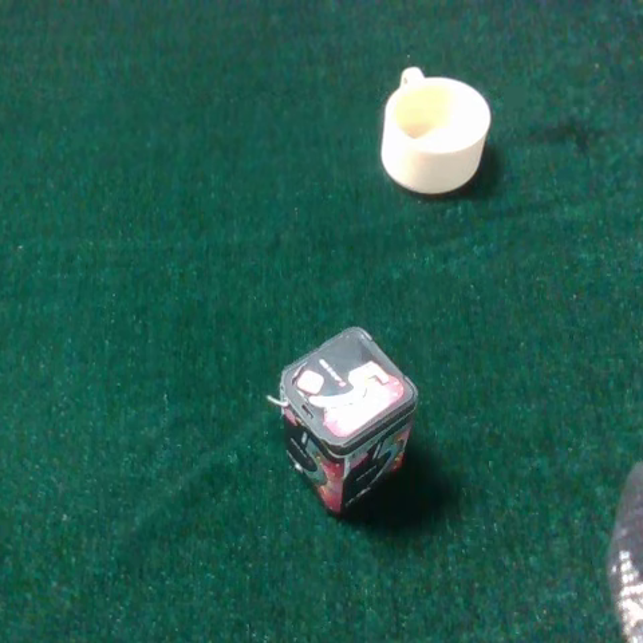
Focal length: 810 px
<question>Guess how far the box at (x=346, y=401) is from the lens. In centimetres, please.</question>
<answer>around 31.2 centimetres</answer>
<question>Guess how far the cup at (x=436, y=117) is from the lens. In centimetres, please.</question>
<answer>around 47.5 centimetres</answer>
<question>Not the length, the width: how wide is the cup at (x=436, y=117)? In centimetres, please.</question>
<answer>around 5.4 centimetres</answer>
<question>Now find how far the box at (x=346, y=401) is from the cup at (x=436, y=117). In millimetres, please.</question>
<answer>around 231 millimetres</answer>
